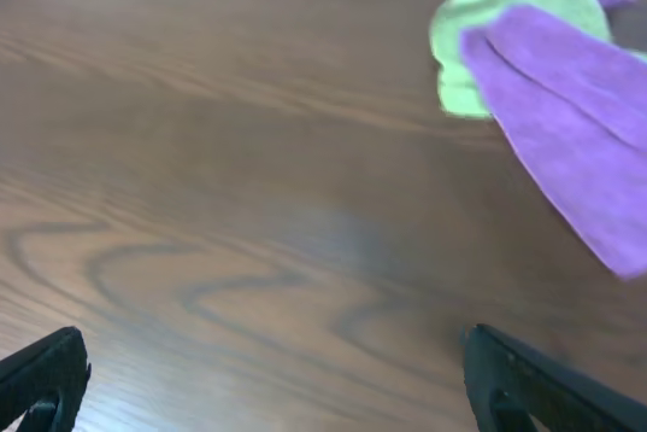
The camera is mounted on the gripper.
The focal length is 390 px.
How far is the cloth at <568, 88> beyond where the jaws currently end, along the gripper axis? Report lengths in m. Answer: 0.326 metres.
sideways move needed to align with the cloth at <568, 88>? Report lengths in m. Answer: 0.291 metres to the right.
